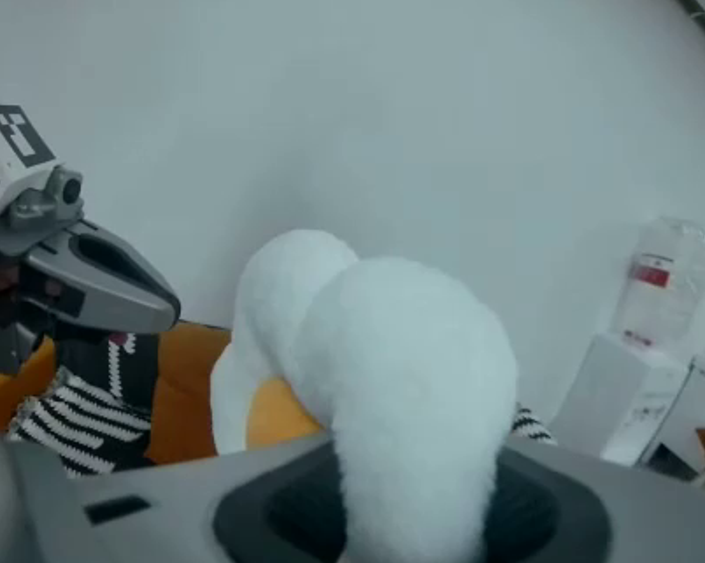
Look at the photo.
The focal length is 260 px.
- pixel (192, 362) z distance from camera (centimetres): 58.6
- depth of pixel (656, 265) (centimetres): 51.8
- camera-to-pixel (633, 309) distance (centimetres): 59.4
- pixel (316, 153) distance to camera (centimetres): 65.5
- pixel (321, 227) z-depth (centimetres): 69.2
